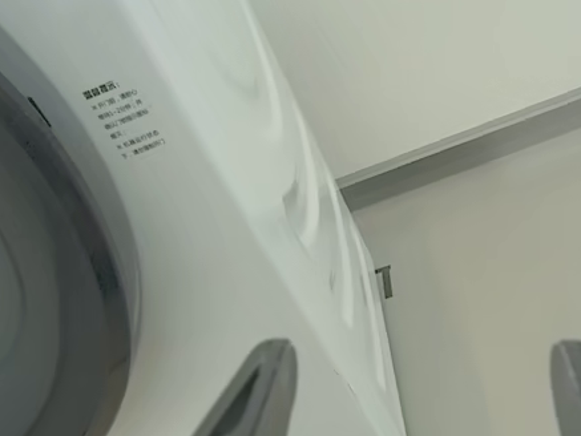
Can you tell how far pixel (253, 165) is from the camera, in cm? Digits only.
52.6
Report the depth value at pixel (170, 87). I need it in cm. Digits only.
42.4
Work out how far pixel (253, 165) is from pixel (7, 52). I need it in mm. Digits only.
176
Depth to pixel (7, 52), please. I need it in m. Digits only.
0.421
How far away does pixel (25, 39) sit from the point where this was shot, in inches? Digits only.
16.2
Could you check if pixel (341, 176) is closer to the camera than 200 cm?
Yes.
